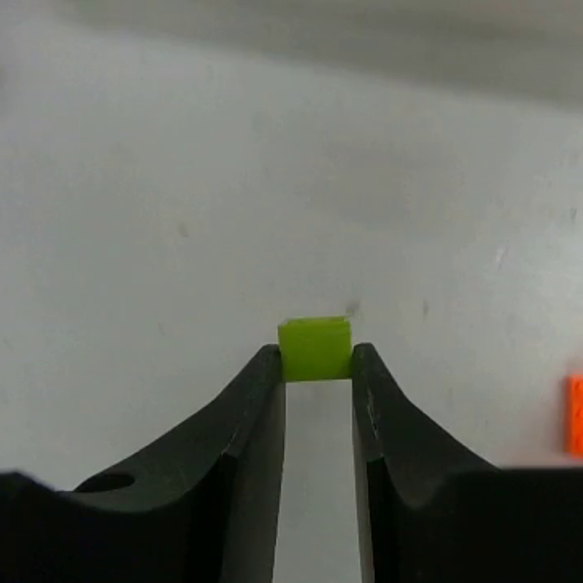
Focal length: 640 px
The breadth of the lime green brick is about 0.015 m.
The lime green brick is at a depth of 0.137 m.
